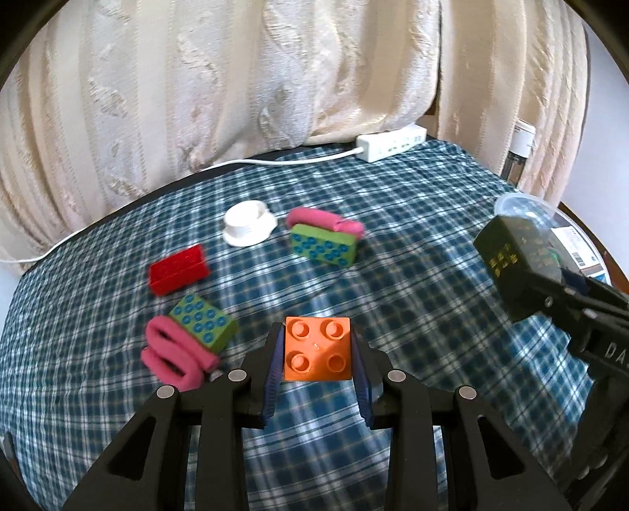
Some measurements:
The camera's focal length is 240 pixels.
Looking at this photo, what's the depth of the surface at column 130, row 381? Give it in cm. Approximately 15.3cm.
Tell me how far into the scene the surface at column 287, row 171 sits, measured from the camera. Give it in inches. Depth: 14.9in.
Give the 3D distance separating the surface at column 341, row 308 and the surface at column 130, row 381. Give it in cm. Around 20.5cm.
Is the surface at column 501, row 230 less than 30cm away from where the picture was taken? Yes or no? yes
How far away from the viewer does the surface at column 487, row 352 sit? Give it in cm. 15.7cm or so.
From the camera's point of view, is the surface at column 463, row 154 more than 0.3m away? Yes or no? yes
